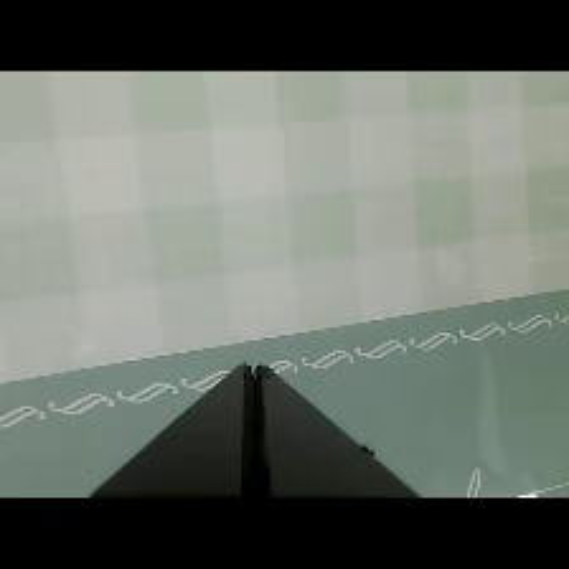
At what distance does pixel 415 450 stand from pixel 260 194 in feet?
0.600

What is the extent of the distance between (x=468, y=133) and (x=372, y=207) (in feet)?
0.248

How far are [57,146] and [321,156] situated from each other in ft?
0.457

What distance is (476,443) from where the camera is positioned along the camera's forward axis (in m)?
0.386

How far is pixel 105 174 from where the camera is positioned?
310mm

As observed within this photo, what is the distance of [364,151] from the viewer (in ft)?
1.135

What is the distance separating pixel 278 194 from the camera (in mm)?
335

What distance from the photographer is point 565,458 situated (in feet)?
1.330

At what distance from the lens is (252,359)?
34.1cm

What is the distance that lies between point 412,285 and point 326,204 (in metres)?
0.073

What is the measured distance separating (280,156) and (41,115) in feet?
0.405

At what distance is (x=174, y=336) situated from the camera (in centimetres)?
32.8

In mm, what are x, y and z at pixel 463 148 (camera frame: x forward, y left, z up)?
(362, -118, 87)

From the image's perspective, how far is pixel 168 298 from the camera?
1.066 ft

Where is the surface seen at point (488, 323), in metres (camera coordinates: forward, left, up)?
(0.380, -0.139, -0.018)

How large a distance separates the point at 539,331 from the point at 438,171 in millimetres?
125

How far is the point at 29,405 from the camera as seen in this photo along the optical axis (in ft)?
1.023

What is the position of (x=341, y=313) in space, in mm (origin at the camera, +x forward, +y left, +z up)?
(352, -44, -11)
